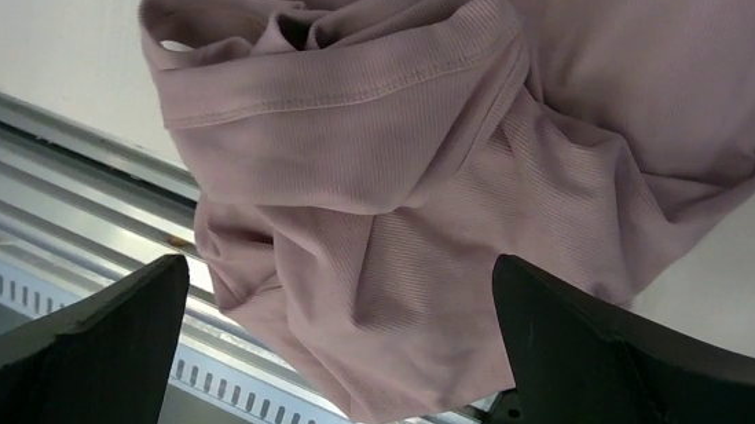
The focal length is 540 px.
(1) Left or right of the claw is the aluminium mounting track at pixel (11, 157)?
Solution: left
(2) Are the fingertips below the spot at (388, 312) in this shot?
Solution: no
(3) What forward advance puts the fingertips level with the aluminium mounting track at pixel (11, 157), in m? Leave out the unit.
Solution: 0.170
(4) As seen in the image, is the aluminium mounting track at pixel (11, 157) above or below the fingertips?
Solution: above
